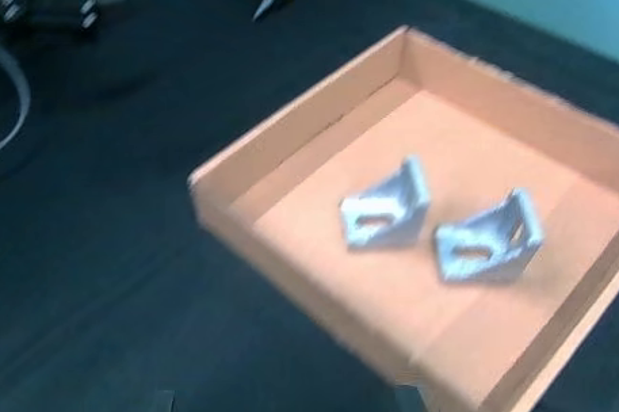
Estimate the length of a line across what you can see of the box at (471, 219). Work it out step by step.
Actual size ≈ 20.2 cm
Opposite edges: (312, 89), (596, 322)
Size in the image = √((596 - 312)² + (322 - 89)²) = 367 px
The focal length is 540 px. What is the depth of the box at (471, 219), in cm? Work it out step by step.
Distance from the camera = focal length · actual size / size in the image = 540 · 20.2 / 367 = 29.7 cm
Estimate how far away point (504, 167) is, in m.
0.346
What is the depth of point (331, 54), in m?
0.430
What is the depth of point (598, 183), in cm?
33.4
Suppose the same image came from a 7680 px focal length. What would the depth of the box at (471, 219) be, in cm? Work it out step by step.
Distance from the camera = focal length · actual size / size in the image = 7680 · 20.2 / 367 = 422.7 cm
